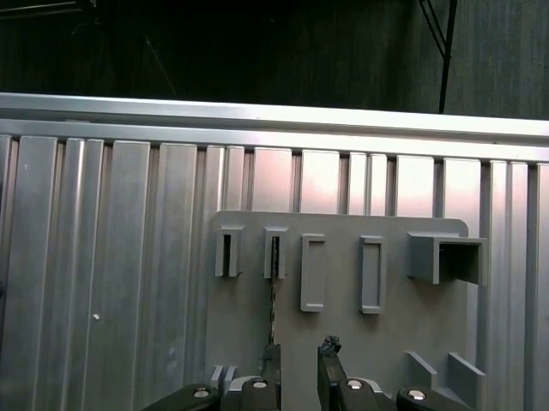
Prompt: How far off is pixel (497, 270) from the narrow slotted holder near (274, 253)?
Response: ~18.9 centimetres

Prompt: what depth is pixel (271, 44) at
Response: 111.5 centimetres or so.

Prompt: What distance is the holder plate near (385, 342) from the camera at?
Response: Roughly 27.0 centimetres from the viewpoint.

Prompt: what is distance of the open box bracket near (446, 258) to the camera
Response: Estimated at 27.3 centimetres.

